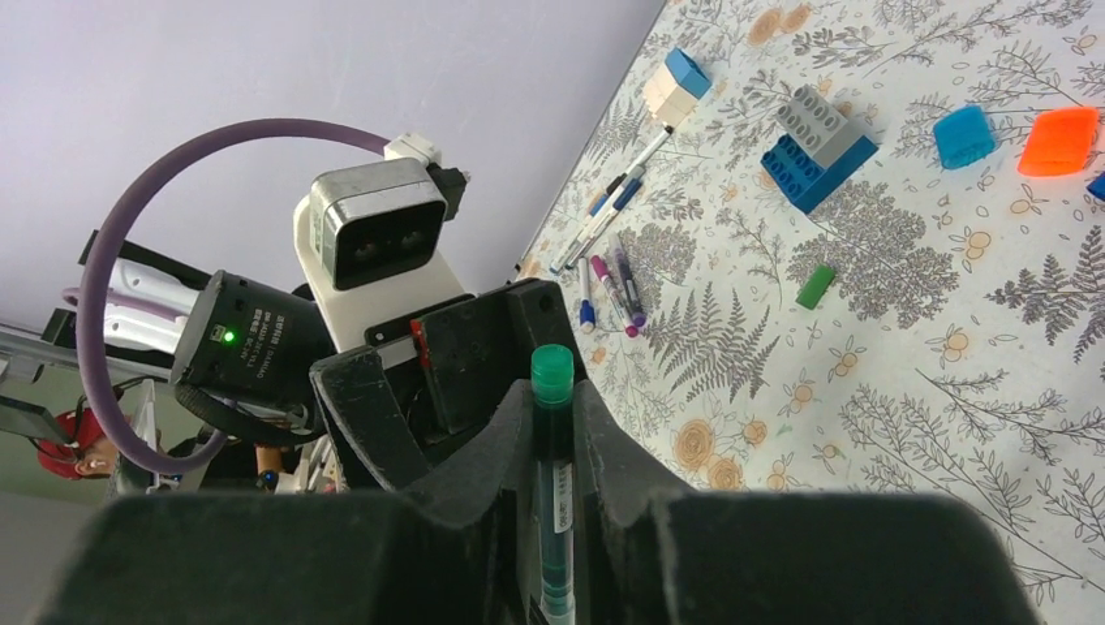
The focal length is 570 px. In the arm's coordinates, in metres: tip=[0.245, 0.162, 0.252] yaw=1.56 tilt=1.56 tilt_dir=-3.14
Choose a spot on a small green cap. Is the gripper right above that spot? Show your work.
Small green cap: at (553, 370)
Where the gripper would land: (988, 546)
Offset right in the picture ≈ 0.015 m (as if seen from straight overhead; perspective puts the point's pixel left of the landing spot)
Offset up in the picture ≈ -0.007 m (as if seen from straight overhead; perspective puts the point's pixel above the landing spot)
Picture right, in the arm's axes = (cos(yaw), sin(yaw)) = (cos(1.56), sin(1.56)) = (0.011, 1.000)
Picture up, in the arm's axes = (-sin(yaw), cos(yaw)) = (-1.000, 0.011)
Move = offset right · picture right + offset up · picture up = 0.015 · (0.011, 1.000) + (-0.007) · (-1.000, 0.011) = (0.007, 0.015) m
Goal = tip + move = (0.245, 0.162) + (0.007, 0.015) = (0.252, 0.177) m
Length of the move = √(0.007² + 0.015²) = 0.017 m
Lined up (within 0.02 m)? 0.017 < 0.02, so yes
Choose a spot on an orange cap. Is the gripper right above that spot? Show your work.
Orange cap: at (1058, 139)
Where the gripper would land: (988, 546)
Offset right in the picture ≈ 0.117 m
Offset up in the picture ≈ 0.170 m
Picture right, in the arm's axes = (cos(yaw), sin(yaw)) = (cos(1.56), sin(1.56)) = (0.011, 1.000)
Picture up, in the arm's axes = (-sin(yaw), cos(yaw)) = (-1.000, 0.011)
Move = offset right · picture right + offset up · picture up = 0.117 · (0.011, 1.000) + 0.170 · (-1.000, 0.011) = (-0.169, 0.119) m
Goal = tip + move = (0.245, 0.162) + (-0.169, 0.119) = (0.076, 0.281) m
Length of the move = √((-0.169)² + 0.119²) = 0.207 m
Lined up (within 0.02 m)? 0.207 ≥ 0.02, so no
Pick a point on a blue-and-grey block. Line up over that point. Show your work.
Blue-and-grey block: at (818, 150)
Where the gripper would land: (988, 546)
Offset right in the picture ≈ 0.022 m (as if seen from straight overhead; perspective puts the point's pixel left of the landing spot)
Offset up in the picture ≈ 0.250 m
Picture right, in the arm's axes = (cos(yaw), sin(yaw)) = (cos(1.56), sin(1.56)) = (0.011, 1.000)
Picture up, in the arm's axes = (-sin(yaw), cos(yaw)) = (-1.000, 0.011)
Move = offset right · picture right + offset up · picture up = 0.022 · (0.011, 1.000) + 0.250 · (-1.000, 0.011) = (-0.250, 0.025) m
Goal = tip + move = (0.245, 0.162) + (-0.250, 0.025) = (-0.005, 0.187) m
Length of the move = √((-0.250)² + 0.025²) = 0.251 m
Lined up before the move (within 0.02 m)? 0.251 ≥ 0.02, so no
